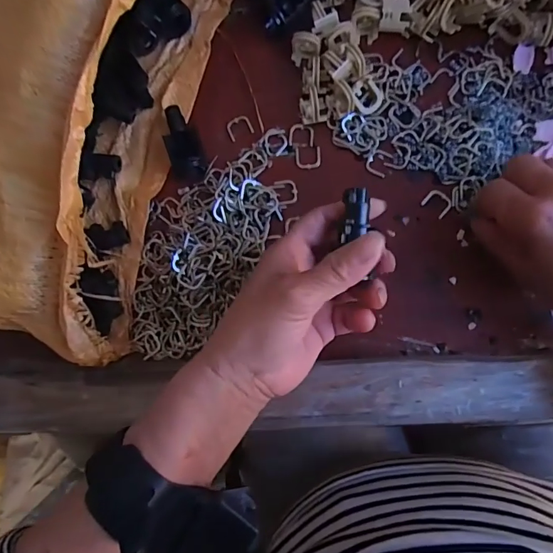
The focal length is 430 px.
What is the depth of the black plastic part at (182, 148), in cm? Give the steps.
Edges: (171, 105), (194, 183)
Actual span ≈ 6.2 cm
Span in the image = √((194 − 171)² + (183 − 105)²) = 81 px
Depth = focal length × actual span / span in the image = 430 × 6.2 / 81 = 32.9 cm
